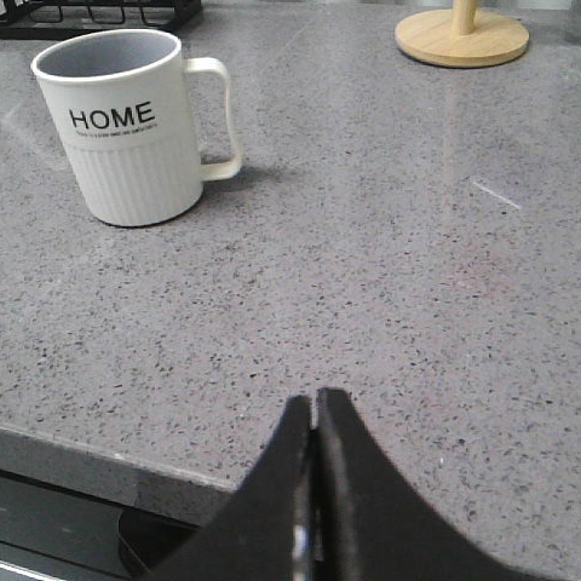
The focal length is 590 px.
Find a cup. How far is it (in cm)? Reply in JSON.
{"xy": [113, 85], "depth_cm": 30.0}
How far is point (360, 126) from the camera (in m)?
0.452
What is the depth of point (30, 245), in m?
0.353
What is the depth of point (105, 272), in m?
0.328
